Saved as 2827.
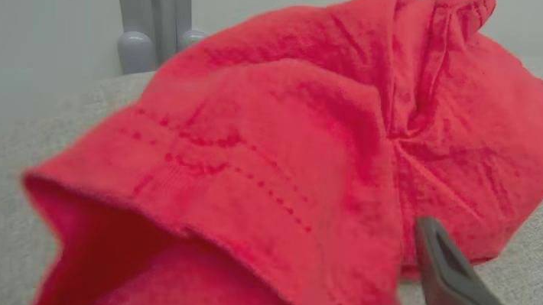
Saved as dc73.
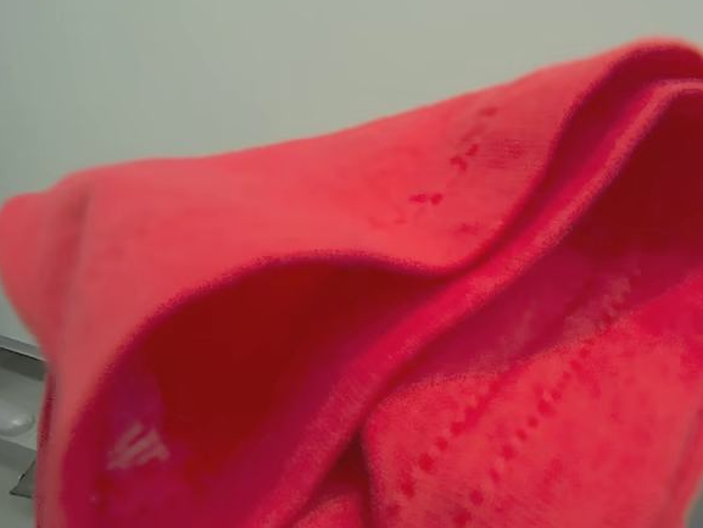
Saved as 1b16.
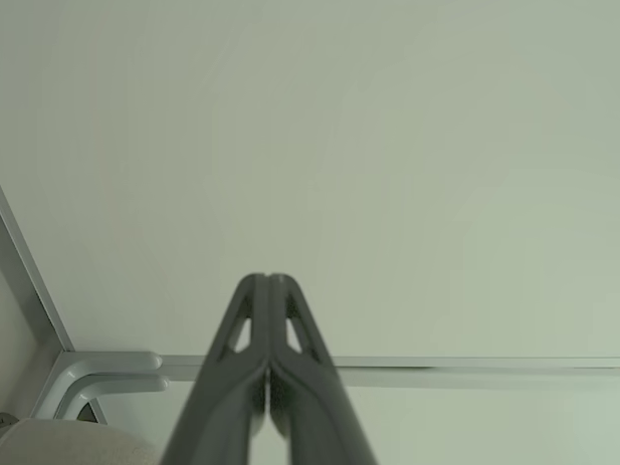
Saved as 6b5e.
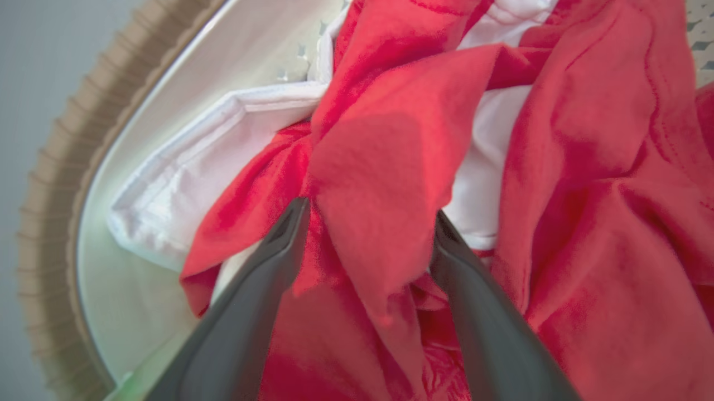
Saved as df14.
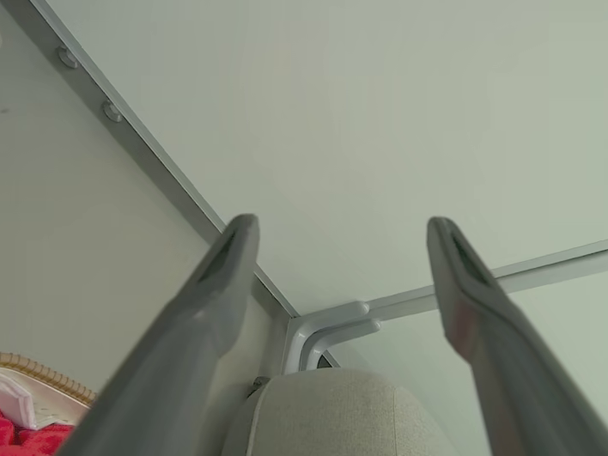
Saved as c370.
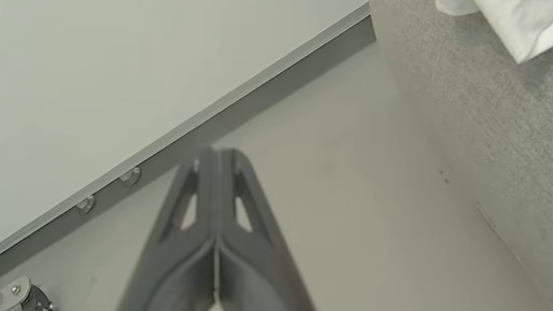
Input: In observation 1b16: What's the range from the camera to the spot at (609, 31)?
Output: Roughly 59.5 cm from the viewpoint.
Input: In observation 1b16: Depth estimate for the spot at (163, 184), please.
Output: The depth is 68.3 cm.
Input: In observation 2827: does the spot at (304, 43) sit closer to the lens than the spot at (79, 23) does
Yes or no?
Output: yes
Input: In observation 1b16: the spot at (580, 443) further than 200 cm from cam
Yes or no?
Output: no
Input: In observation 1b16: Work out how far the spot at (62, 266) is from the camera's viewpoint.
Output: The spot at (62, 266) sits about 74.4 cm away.
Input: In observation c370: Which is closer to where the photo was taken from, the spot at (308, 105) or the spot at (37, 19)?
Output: The spot at (37, 19) is closer.
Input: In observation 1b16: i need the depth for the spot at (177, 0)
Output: Somewhere near 57.6 cm.
